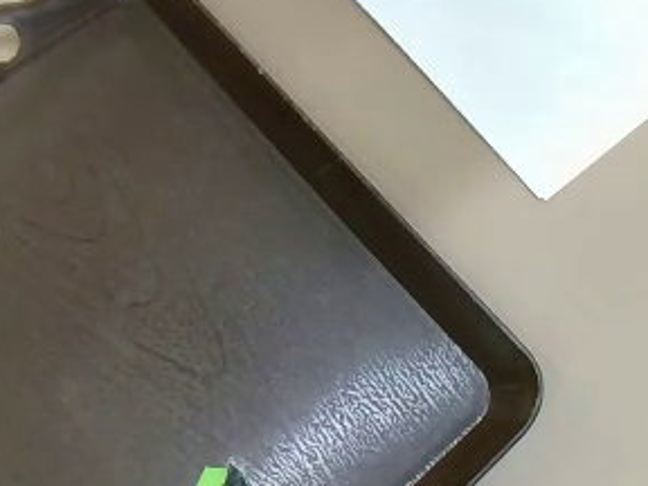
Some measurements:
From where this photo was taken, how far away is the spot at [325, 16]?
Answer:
52.8 centimetres
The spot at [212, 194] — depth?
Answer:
47.1 centimetres
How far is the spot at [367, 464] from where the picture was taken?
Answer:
42.2 centimetres
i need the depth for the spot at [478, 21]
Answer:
53.6 centimetres
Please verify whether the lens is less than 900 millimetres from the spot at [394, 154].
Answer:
yes
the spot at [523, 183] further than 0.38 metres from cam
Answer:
yes
